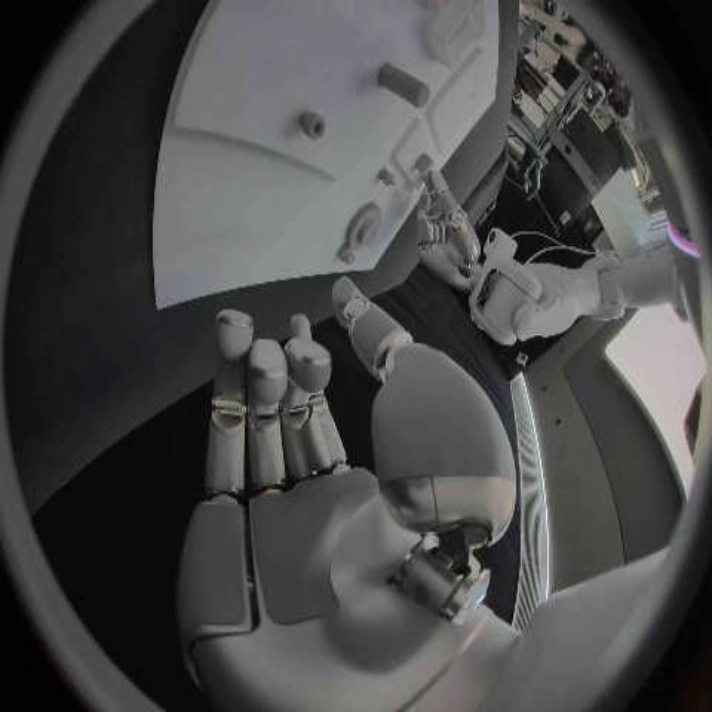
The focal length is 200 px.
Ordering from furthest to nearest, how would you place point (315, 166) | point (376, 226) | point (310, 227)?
point (376, 226) → point (310, 227) → point (315, 166)

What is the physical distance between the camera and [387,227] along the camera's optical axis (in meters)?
0.310

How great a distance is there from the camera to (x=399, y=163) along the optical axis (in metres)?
0.199

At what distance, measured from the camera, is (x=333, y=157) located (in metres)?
0.140

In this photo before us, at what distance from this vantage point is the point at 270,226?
153 mm

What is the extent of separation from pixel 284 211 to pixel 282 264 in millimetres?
56

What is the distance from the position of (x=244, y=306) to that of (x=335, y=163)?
0.162 metres

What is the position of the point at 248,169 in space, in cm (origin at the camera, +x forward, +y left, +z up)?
(10.2, 6.8, 10.0)

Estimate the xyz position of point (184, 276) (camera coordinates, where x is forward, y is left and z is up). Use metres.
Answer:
(0.118, 0.127, 0.049)

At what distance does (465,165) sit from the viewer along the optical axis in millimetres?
337

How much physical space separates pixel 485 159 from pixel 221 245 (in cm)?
67.1

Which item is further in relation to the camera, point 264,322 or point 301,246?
point 264,322

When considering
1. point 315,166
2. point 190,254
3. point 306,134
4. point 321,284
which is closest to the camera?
point 306,134

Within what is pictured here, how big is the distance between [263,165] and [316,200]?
69 millimetres

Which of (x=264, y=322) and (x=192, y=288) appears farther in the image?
(x=264, y=322)

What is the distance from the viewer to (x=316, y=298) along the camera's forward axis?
0.352 metres

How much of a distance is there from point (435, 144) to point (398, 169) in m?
0.079

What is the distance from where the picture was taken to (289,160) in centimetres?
11.9

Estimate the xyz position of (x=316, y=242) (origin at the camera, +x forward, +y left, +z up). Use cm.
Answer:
(21.5, 3.8, 10.5)

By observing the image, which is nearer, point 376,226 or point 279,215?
point 279,215

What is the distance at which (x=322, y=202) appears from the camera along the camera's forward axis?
0.175 m

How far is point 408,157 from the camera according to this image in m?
0.198

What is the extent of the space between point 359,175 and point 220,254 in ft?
0.492
